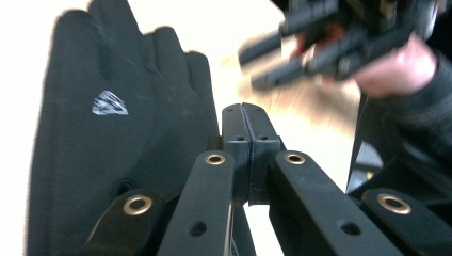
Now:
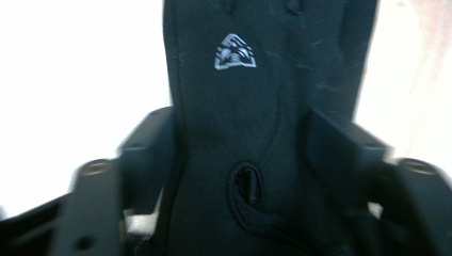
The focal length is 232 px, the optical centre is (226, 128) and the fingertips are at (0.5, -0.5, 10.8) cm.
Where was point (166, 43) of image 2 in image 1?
[47, 91]
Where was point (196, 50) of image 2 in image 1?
[76, 99]
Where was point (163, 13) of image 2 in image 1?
[46, 71]
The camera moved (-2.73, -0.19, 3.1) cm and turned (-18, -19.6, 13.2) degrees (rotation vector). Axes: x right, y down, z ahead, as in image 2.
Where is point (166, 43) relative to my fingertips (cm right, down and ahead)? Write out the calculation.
In image 1: (47, 91)
Lens distortion: small
Without the rotation = (47, 91) rotated by (18, 19.6, -13.2) degrees = (132, 55)
Parallax in x = 132 - 166 = -34 px
Pixels from centre = 132 - 226 = -94 px
Depth = (focal length * move right - pixels from centre * move ahead) / parallax = (232 * (-2.73) - (-94) * 3.1) / (-34) = (-633.36 - (-291.4)) / (-34) = -341.96 / (-34) = 10.1 cm
Right of the camera = (x - centre x) * depth / focal length = (166 - 226) * 10.1 / 232 = -2.6 cm
Down from the camera = (y - centre y) * depth / focal length = (43 - 128) * 10.1 / 232 = -3.7 cm
From the fingertips = (right, down, depth) - fingertips = (-2.6, -3.7, 10.1) - (0.5, -0.5, 10.8) = (-3.1, -3.2, -0.7) cm
If I closed now, would that point be between the fingertips? no
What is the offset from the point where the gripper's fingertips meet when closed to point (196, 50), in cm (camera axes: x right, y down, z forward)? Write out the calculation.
In image 1: (76, 99)
Lens distortion: small
Without the rotation = (76, 99) rotated by (18, 19.6, -13.2) degrees = (155, 55)
Parallax in x = 155 - 196 = -41 px
Pixels from centre = 155 - 226 = -71 px
Depth = (focal length * move right - pixels from centre * move ahead) / parallax = (232 * (-2.73) - (-71) * 3.1) / (-41) = (-633.36 - (-220.1)) / (-41) = -413.26 / (-41) = 10.1 cm
Right of the camera = (x - centre x) * depth / focal length = (196 - 226) * 10.1 / 232 = -1.3 cm
Down from the camera = (y - centre y) * depth / focal length = (50 - 128) * 10.1 / 232 = -3.4 cm
From the fingertips = (right, down, depth) - fingertips = (-1.3, -3.4, 10.1) - (0.5, -0.5, 10.8) = (-1.8, -2.9, -0.7) cm
If I closed now, would that point be between the fingertips? no
